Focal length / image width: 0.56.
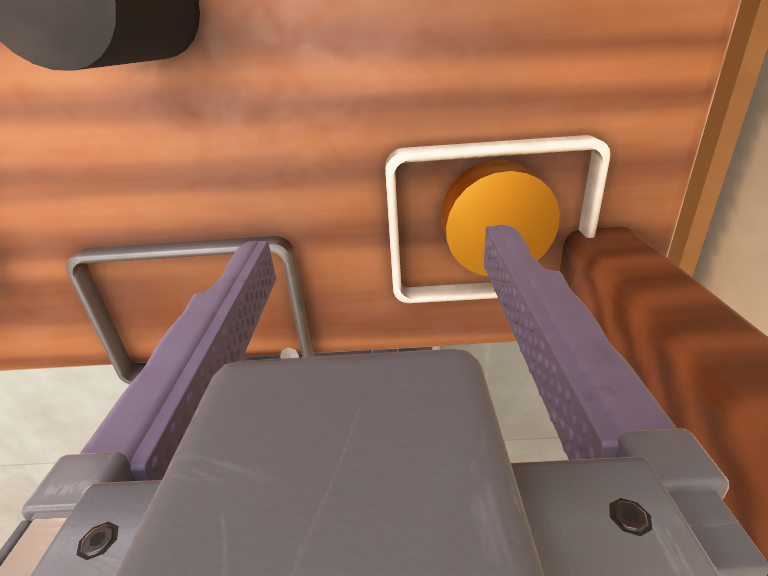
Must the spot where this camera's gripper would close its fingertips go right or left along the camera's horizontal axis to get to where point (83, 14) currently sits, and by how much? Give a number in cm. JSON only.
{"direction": "left", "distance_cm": 11.3}

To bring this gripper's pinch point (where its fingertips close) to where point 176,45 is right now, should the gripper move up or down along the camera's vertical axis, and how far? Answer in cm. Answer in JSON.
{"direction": "up", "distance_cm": 11.7}

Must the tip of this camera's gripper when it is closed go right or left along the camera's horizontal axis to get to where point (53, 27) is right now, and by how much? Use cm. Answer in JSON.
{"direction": "left", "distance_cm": 12.6}

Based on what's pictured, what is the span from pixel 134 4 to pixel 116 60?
26mm

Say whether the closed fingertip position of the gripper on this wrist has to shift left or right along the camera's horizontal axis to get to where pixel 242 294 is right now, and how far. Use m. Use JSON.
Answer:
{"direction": "left", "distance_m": 0.041}

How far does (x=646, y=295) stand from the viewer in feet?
0.77

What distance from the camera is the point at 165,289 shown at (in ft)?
1.10

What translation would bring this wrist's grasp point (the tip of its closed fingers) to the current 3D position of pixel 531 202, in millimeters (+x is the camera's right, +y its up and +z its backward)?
(94, 40, -104)

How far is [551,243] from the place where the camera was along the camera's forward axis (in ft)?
0.94

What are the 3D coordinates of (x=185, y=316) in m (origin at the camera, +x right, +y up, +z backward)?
(-0.055, -0.008, -0.121)

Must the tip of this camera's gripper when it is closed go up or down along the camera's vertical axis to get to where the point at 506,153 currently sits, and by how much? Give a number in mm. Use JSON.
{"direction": "up", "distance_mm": 69}

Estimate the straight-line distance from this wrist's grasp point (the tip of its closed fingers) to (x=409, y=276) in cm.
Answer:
16.3

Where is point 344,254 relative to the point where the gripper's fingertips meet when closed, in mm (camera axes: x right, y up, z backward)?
(-26, 11, -152)

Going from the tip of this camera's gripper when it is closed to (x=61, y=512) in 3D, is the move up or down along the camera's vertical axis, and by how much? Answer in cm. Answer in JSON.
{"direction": "down", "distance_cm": 4.9}

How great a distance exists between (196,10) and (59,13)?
0.288 ft

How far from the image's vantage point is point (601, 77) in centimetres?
26.2

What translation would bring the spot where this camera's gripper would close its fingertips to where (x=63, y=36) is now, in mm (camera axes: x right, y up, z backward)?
(-123, 85, -4)

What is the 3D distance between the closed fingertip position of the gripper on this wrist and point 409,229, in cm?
14.6

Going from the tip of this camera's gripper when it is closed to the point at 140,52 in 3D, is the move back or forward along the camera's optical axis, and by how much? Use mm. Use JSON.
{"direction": "forward", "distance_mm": 36}

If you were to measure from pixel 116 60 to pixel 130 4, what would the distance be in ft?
0.09
